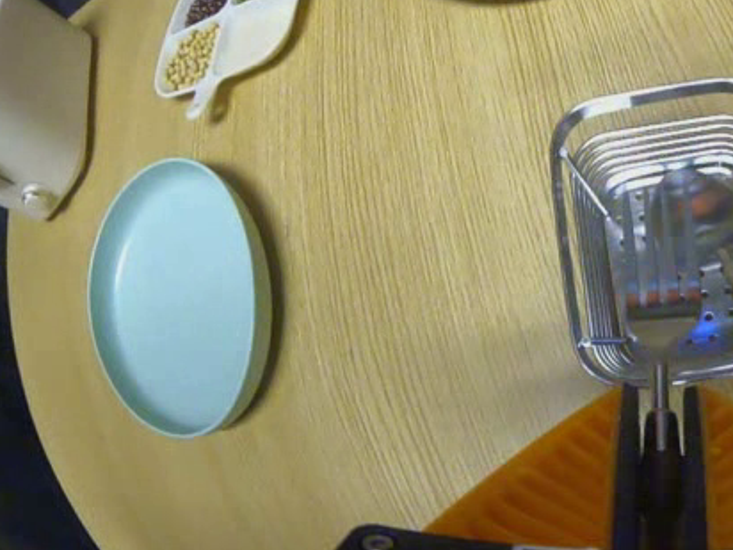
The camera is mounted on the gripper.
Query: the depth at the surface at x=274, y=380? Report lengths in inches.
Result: 14.7
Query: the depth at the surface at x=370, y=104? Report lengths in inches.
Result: 14.1
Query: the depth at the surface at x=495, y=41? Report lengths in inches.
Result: 12.4
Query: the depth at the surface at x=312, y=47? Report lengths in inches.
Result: 15.8
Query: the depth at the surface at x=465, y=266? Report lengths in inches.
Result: 12.0
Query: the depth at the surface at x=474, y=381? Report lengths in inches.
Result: 11.6
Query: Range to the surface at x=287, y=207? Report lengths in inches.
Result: 15.1
